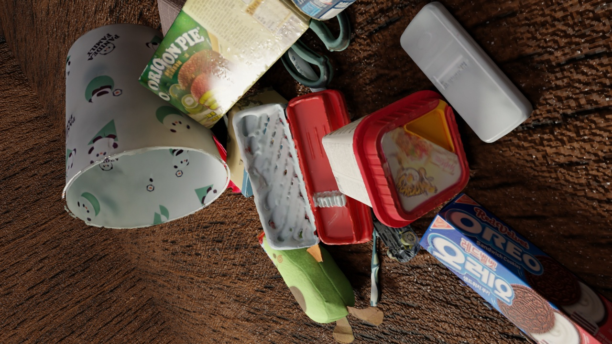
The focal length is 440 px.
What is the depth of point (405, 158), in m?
0.409
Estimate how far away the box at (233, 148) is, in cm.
67.8
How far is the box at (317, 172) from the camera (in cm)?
57.2
